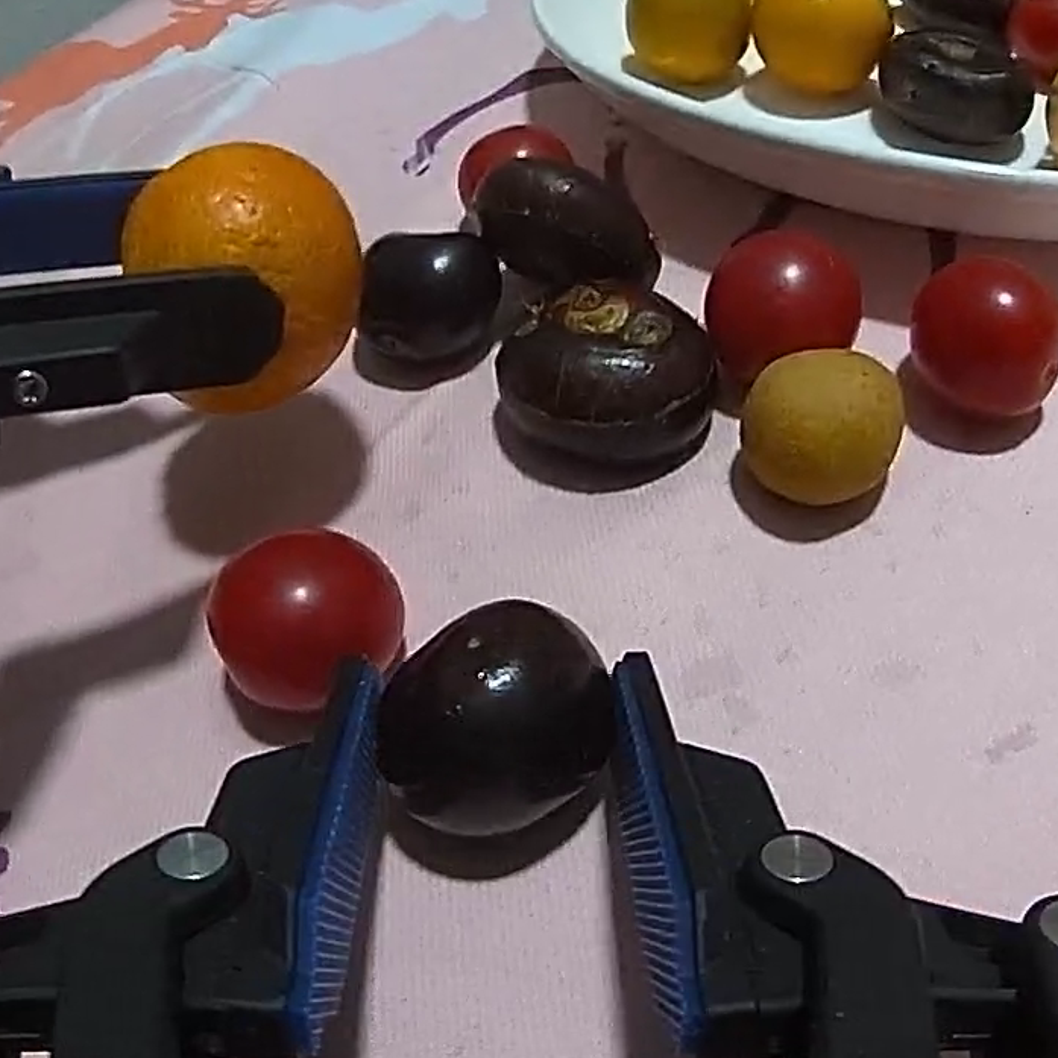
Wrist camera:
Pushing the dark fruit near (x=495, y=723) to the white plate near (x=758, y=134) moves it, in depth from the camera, farther
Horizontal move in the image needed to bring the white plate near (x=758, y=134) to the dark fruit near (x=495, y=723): left.
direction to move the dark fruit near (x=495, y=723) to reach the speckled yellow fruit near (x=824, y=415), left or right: right
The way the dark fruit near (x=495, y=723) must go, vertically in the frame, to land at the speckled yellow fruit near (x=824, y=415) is up.
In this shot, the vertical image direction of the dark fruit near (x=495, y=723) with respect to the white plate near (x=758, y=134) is down.
